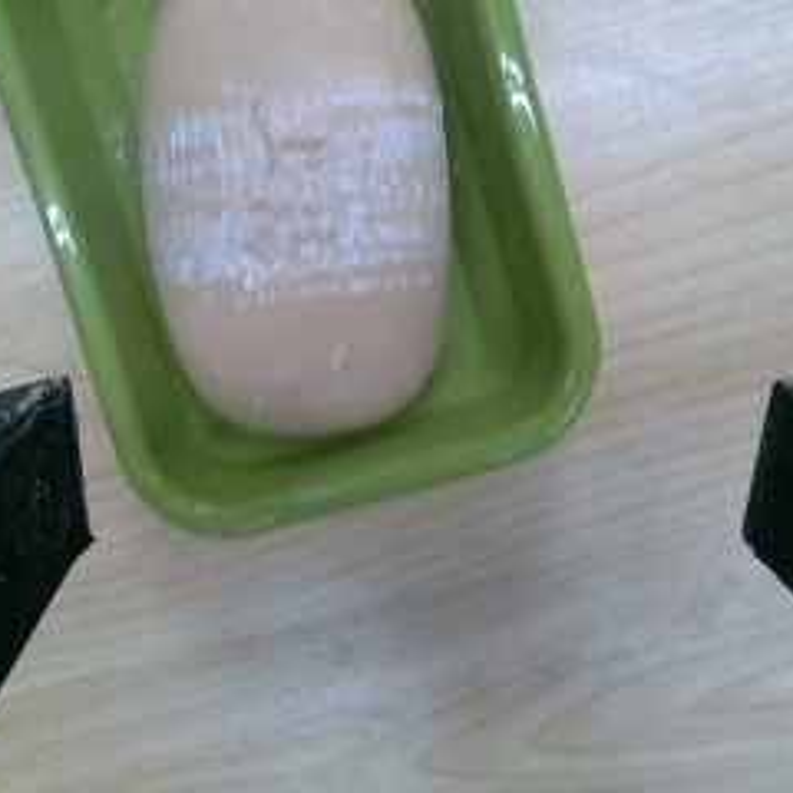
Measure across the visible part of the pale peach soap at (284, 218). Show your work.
Real size ≈ 5.6 cm
Edge pixels: (147, 218), (451, 218)
Size in pixels = 451 - 147 = 304 px
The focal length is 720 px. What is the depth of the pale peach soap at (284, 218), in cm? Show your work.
Distance from the camera = focal length * real size / size in pixels = 720 * 5.6 / 304 = 13.3 cm
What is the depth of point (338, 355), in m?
0.131
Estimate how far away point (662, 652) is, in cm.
17.1
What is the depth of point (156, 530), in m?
0.175
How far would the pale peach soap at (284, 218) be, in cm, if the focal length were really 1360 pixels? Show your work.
Distance from the camera = focal length * real size / size in pixels = 1360 * 5.6 / 304 = 25.1 cm
